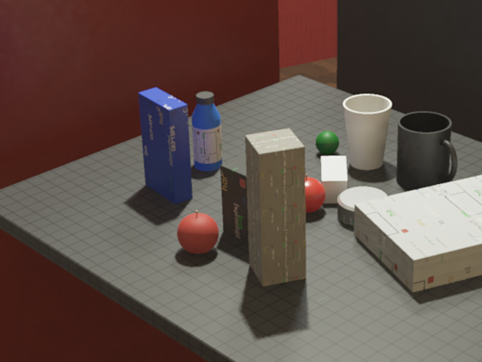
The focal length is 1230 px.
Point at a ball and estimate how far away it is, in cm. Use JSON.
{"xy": [327, 142], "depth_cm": 220.1}
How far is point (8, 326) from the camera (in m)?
2.354
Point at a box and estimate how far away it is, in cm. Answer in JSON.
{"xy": [334, 177], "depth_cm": 205.0}
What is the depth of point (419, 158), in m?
2.057
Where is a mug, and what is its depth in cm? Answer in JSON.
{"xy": [425, 151], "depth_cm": 204.9}
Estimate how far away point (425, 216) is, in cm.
189.6
